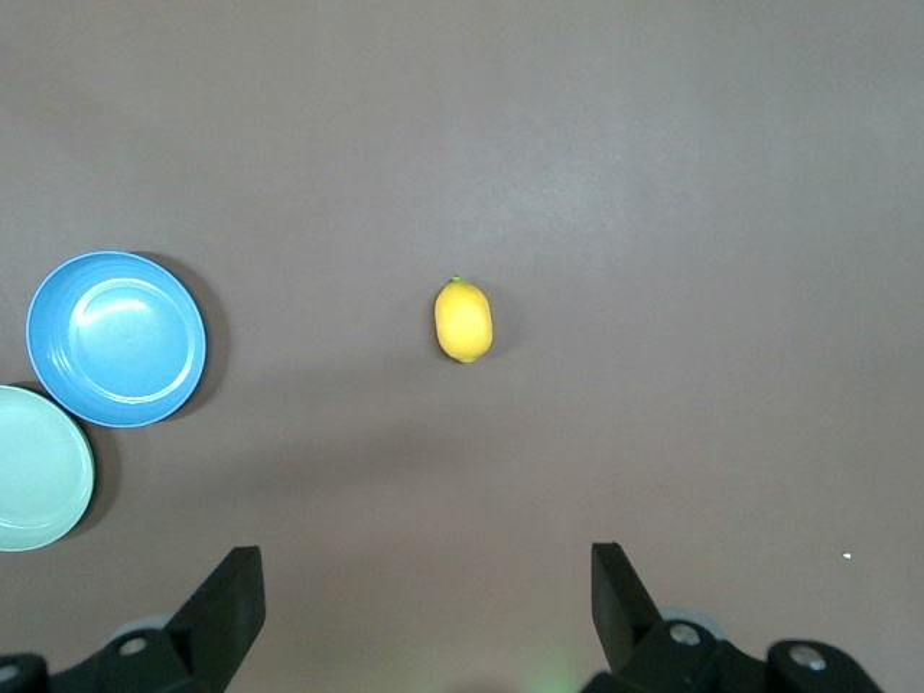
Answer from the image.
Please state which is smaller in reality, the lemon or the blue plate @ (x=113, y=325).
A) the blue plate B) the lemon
B) the lemon
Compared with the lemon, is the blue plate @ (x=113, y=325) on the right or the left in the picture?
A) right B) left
B) left
